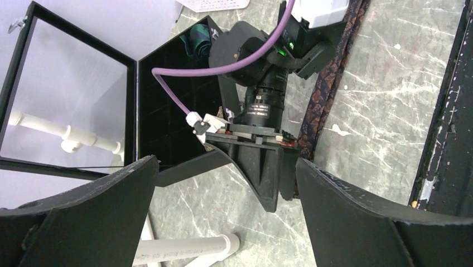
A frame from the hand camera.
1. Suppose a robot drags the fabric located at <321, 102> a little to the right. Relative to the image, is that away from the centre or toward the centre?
away from the centre
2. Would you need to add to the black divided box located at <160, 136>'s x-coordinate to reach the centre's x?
yes
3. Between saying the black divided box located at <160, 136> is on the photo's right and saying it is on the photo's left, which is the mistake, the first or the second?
the first
